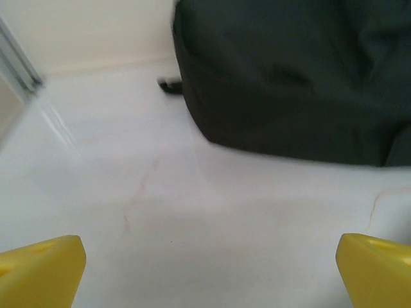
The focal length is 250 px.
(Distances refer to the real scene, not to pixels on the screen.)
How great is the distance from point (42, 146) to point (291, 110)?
299 millimetres

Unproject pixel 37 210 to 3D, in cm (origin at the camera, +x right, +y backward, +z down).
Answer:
(-16.6, -24.5, 5.7)

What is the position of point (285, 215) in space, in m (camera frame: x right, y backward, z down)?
(0.067, -0.213, 0.053)

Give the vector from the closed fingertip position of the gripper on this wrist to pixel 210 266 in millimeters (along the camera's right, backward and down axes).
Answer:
(2, -97, 52)

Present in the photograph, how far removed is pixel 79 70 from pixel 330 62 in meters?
0.421

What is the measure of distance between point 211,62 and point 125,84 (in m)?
0.228

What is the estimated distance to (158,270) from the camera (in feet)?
0.632

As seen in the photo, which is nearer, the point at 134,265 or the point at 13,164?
the point at 134,265

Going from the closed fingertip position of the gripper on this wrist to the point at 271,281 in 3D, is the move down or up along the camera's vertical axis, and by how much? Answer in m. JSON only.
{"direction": "down", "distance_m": 0.057}

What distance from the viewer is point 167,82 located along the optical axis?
0.370 meters

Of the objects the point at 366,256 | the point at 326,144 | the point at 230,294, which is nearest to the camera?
the point at 366,256

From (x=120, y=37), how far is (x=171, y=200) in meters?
0.332

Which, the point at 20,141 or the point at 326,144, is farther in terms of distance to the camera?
the point at 20,141

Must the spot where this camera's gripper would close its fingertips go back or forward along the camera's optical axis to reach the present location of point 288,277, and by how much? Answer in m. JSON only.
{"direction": "forward", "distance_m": 0.085}

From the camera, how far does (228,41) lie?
0.732ft

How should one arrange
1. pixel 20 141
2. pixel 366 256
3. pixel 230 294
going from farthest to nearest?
pixel 20 141 > pixel 230 294 > pixel 366 256

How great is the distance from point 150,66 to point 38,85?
20.7 centimetres

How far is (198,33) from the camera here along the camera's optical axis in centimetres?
23.5

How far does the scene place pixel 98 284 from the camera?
7.50 inches

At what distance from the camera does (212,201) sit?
230mm

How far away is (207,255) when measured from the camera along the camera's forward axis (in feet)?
0.645

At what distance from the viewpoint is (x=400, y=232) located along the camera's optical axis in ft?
0.627

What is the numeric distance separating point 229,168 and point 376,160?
0.435 feet

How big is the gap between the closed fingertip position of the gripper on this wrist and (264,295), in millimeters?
109

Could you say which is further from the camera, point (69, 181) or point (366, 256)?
point (69, 181)

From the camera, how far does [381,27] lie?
222 mm

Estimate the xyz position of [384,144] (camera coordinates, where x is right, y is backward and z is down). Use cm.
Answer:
(14.6, -20.5, -0.7)
